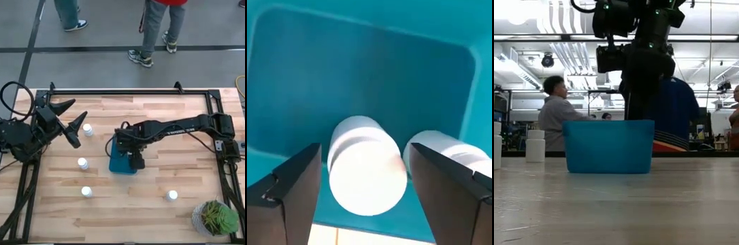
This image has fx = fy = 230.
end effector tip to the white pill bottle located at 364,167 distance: 0.01 metres.
